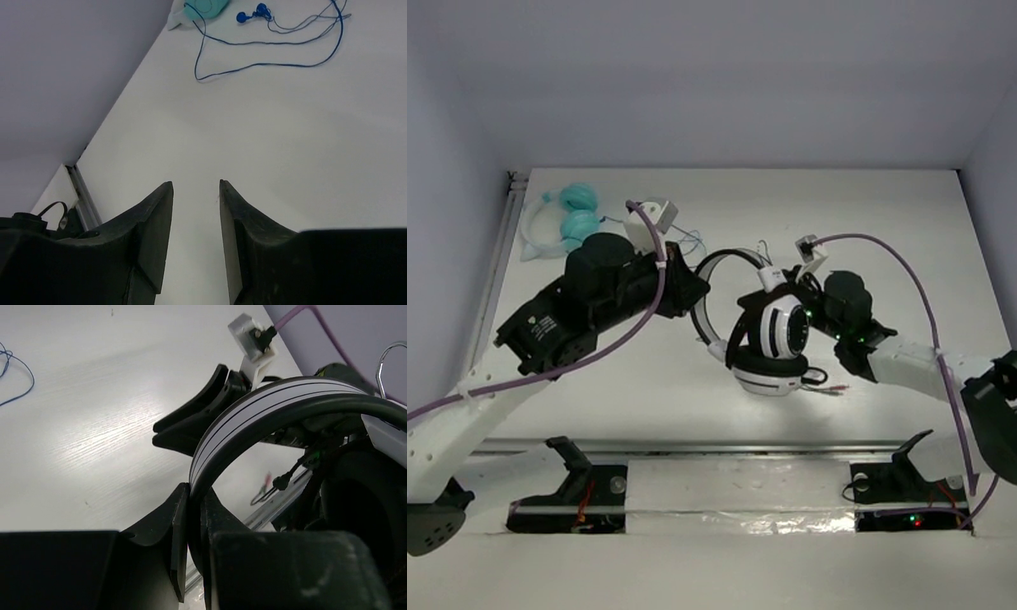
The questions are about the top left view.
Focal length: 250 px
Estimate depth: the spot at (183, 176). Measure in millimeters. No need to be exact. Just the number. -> 382
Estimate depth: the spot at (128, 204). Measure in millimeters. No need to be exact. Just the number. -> 444
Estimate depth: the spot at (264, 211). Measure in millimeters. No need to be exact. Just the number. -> 281
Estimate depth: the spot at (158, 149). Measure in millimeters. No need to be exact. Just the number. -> 448
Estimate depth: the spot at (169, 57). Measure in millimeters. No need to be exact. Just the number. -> 541
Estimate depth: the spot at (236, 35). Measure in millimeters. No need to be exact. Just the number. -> 426
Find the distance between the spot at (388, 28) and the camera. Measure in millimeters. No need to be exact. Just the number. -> 267
